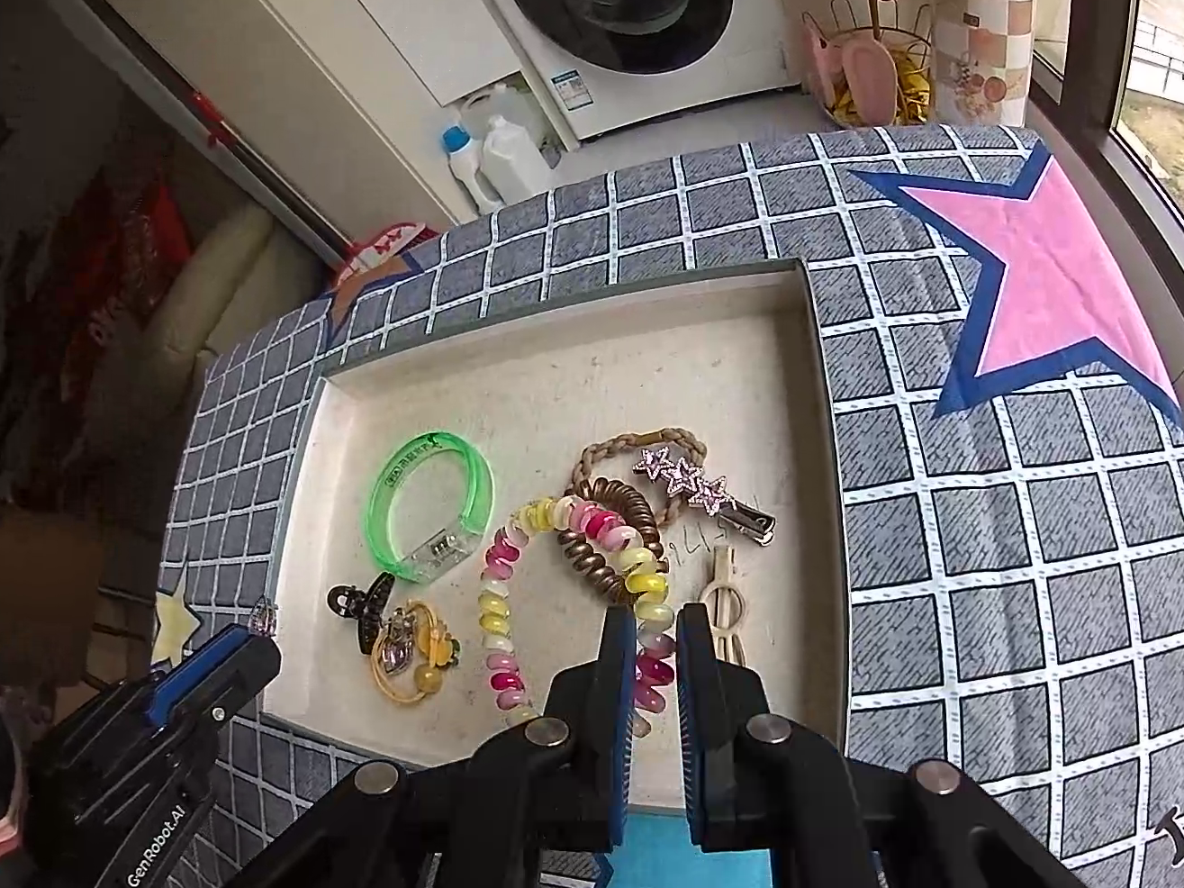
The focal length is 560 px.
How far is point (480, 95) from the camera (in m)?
1.087
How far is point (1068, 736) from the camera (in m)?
0.145
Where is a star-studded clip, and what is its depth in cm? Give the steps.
Location: (702, 493)
Endpoints: (641, 456), (773, 530)
Size in pixels = sqrt((773 - 641)**2 + (530 - 456)**2) = 151 px
Actual size ~ 6.0 cm
Distance = focal length * actual size / size in pixels = 560 * 6.0 / 151 = 22.3 cm
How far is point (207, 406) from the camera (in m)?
0.429
